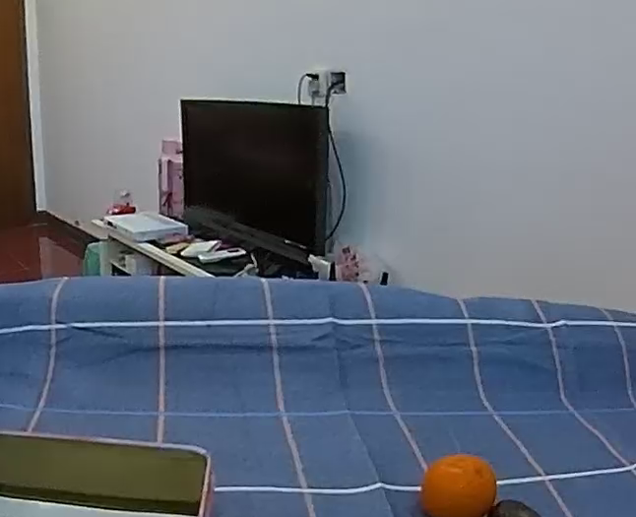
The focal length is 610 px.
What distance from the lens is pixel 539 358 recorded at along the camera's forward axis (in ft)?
1.725

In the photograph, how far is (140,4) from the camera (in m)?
2.699

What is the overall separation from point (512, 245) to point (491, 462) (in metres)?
1.132

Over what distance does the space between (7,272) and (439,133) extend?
8.395ft

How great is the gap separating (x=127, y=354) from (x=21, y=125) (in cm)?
418.5

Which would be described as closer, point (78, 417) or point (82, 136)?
point (78, 417)

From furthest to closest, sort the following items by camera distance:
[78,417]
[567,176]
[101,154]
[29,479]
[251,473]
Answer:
[101,154] → [567,176] → [78,417] → [251,473] → [29,479]

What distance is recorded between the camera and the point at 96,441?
28.9 centimetres

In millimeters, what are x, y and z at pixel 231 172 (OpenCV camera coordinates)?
(-286, -296, 2059)

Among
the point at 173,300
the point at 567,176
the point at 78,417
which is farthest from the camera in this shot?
the point at 567,176

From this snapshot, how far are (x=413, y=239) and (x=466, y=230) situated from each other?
7.28 inches

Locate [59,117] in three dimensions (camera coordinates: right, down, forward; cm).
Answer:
(-166.4, -100.4, 373.3)

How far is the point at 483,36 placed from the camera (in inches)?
56.20

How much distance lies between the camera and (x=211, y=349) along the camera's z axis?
1.543ft

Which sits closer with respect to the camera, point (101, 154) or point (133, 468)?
point (133, 468)

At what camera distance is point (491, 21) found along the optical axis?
1396 millimetres

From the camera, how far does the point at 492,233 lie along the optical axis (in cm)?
150.1

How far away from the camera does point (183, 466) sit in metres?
0.295

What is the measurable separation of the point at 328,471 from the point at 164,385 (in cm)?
15.0

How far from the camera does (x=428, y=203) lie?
1.653 meters

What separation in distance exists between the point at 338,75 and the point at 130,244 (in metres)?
0.990

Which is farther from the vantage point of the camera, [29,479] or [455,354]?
[455,354]

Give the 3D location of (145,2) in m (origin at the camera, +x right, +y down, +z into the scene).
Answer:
(-0.734, -1.267, 2.666)
